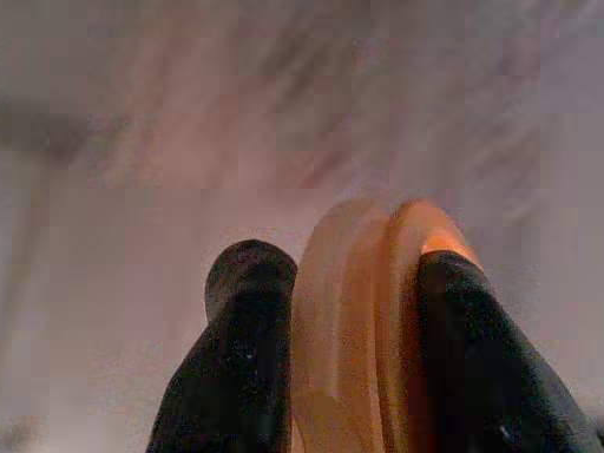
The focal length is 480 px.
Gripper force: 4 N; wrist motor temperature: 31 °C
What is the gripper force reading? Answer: The gripper force reading is 4 N.
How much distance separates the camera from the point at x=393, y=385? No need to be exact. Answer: 7 centimeters.
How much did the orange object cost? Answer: Can't tell from the photo.
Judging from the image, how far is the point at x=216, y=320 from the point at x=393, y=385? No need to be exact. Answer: 3 centimeters.
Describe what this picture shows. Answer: Two dark gripper fingers are on either side of a rounded orange object, in front of a blurry greyish-pink background.
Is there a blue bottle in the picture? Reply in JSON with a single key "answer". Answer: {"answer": "no"}
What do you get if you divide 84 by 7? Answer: Dividing 84 by 7 gives 12.
